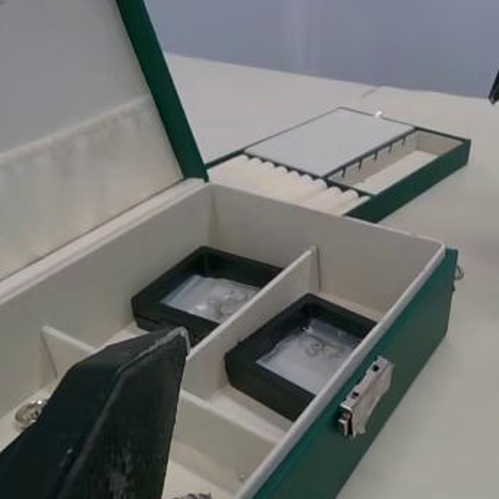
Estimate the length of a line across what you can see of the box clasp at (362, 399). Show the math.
Physical size ≈ 3.3 cm
Edges: (344, 434), (384, 359)
Apparent size = √((384 − 344)² + (434 − 359)²) = 85 px
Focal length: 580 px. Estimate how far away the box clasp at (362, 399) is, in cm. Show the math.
Depth = focal length × physical size / apparent size = 580 × 3.3 / 85 = 22.5 cm
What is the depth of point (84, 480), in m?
0.061
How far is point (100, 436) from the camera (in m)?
0.065
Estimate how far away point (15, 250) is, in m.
0.281
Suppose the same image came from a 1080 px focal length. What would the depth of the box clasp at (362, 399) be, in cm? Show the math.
Depth = focal length × physical size / apparent size = 1080 × 3.3 / 85 = 41.9 cm
